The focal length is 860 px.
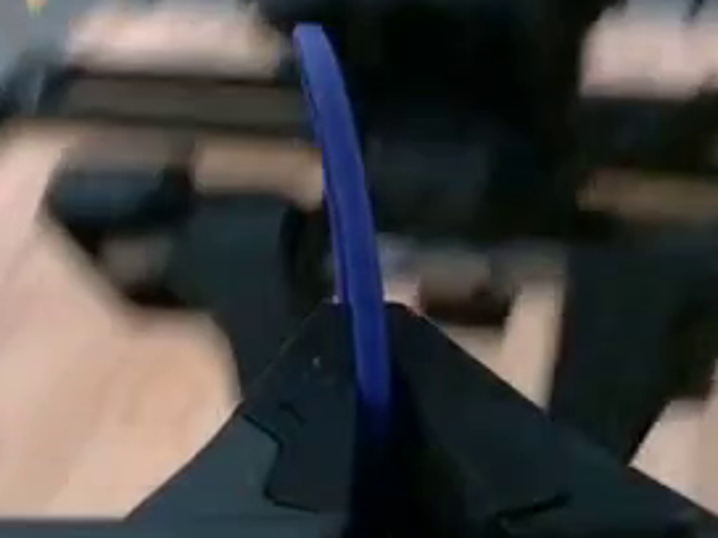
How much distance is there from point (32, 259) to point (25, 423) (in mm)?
139

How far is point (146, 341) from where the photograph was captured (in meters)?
0.497

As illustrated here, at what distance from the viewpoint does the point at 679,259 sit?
0.162 m

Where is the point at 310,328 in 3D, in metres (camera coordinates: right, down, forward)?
(-0.006, 0.007, 0.098)

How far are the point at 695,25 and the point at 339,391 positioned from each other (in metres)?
0.613

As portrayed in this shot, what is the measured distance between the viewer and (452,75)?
0.492 feet

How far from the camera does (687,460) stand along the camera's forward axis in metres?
0.397

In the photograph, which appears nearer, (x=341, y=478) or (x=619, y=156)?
(x=341, y=478)

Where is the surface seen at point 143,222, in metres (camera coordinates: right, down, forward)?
(-0.049, -0.010, 0.188)

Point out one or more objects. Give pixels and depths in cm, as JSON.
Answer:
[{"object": "dark blue cup", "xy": [355, 243], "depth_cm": 9.3}]

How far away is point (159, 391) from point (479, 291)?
322 millimetres

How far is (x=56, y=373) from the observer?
19.36 inches

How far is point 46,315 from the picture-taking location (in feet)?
1.727

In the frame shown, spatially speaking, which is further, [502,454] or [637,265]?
[637,265]

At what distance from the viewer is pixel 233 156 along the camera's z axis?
604 mm

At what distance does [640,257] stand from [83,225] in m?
0.119

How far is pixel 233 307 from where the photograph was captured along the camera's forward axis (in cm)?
17.8

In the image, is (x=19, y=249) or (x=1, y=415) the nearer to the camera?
(x=1, y=415)
